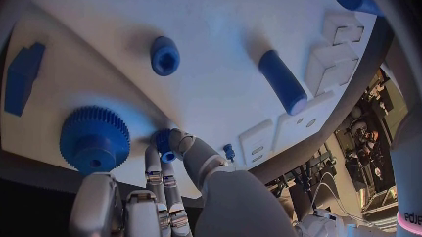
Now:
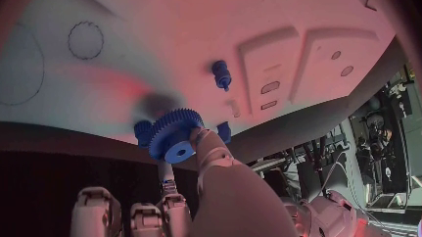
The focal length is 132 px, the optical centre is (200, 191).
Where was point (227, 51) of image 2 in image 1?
[234, 136]
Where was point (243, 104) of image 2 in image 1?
[241, 159]
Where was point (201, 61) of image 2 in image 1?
[219, 143]
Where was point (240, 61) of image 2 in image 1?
[240, 139]
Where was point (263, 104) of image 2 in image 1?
[255, 157]
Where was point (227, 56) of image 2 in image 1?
[233, 138]
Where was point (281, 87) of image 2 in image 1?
[266, 146]
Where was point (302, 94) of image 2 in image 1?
[281, 144]
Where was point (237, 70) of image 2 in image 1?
[238, 143]
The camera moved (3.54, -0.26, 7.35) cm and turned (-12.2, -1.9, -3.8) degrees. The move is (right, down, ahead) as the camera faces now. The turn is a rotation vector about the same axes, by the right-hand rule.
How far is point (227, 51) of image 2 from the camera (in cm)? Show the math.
Match in image 1: (234, 136)
Lens distortion: too large to triangulate
Estimated depth ≈ 8.2 cm
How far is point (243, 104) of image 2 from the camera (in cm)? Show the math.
Match in image 1: (241, 159)
Lens distortion: too large to triangulate
Estimated depth ≈ 15.6 cm
